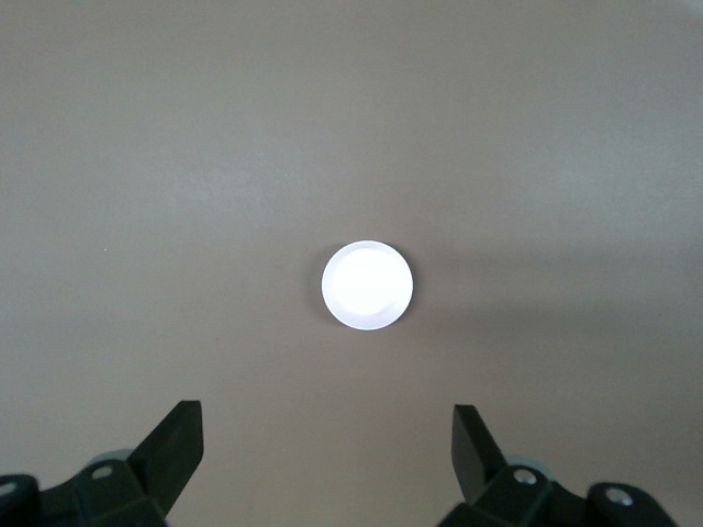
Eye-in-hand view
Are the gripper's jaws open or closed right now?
The jaws are open.
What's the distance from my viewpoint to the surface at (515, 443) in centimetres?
62.1
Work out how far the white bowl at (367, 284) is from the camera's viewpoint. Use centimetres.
60.2
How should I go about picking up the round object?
Gently, by its edges.
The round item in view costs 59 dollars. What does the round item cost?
59 dollars
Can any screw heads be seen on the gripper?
Yes, there are screw heads on the gripper.
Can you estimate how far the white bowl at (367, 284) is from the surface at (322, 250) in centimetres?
8.0
